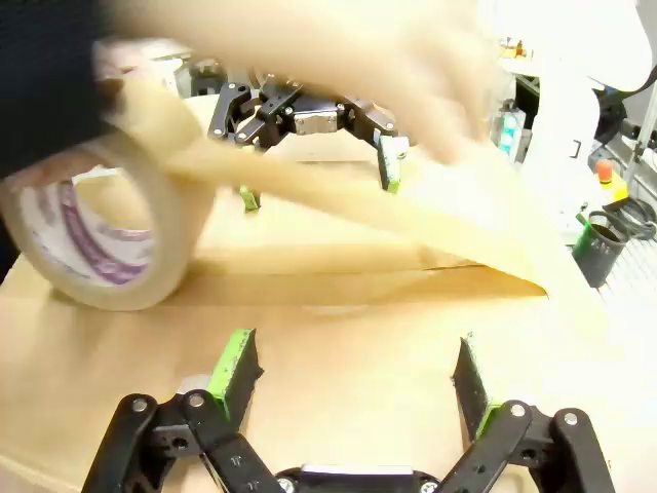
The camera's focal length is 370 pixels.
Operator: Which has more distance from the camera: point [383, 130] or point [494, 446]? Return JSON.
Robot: {"answer": "point [383, 130]"}
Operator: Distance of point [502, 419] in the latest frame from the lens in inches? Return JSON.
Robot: {"answer_in": 3.4}
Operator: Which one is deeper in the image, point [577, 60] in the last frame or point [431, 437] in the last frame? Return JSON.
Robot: {"answer": "point [577, 60] in the last frame"}
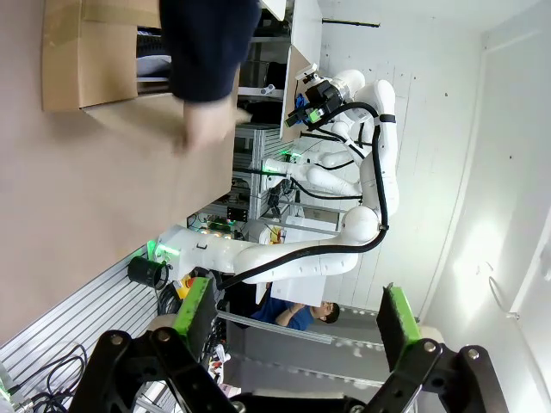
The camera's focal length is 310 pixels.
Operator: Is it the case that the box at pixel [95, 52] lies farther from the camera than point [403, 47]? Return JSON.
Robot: {"answer": false}
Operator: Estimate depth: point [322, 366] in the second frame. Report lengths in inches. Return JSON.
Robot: {"answer_in": 109.1}
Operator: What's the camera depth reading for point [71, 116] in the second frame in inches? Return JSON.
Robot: {"answer_in": 16.7}
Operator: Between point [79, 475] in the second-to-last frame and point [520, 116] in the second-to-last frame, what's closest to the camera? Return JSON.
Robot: {"answer": "point [79, 475] in the second-to-last frame"}
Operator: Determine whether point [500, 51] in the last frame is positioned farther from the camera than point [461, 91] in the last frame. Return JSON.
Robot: {"answer": false}
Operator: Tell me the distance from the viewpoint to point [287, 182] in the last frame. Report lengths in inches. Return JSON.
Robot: {"answer_in": 97.2}
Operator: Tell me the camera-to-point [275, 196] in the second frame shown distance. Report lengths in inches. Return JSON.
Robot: {"answer_in": 89.5}
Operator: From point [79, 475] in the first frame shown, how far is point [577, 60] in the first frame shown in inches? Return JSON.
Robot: {"answer_in": 26.9}
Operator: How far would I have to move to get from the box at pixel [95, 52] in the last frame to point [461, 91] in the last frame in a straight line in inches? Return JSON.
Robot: {"answer_in": 134.6}
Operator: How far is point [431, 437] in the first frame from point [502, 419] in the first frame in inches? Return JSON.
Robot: {"answer_in": 1.5}
